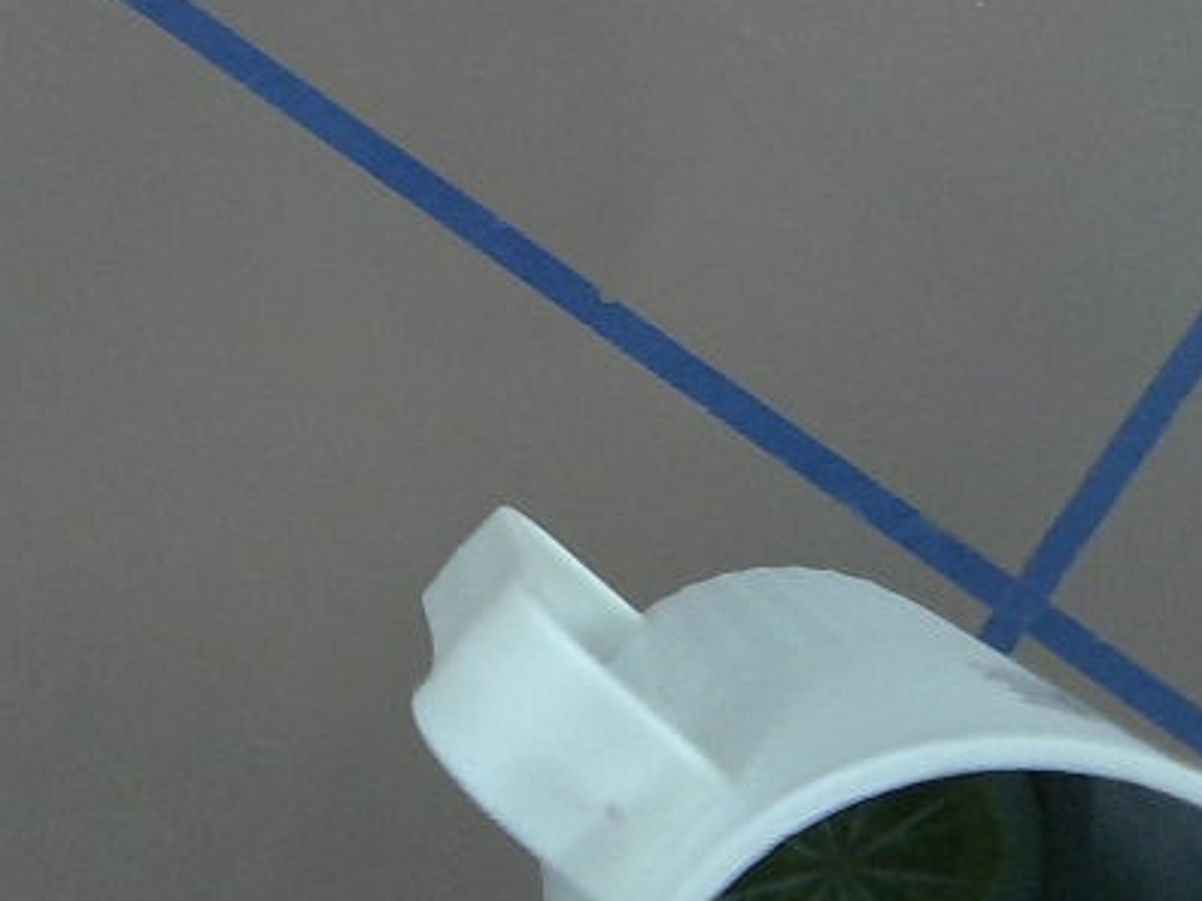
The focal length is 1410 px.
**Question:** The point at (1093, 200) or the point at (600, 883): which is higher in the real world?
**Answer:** the point at (600, 883)

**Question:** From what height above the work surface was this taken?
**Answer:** 36.4 cm

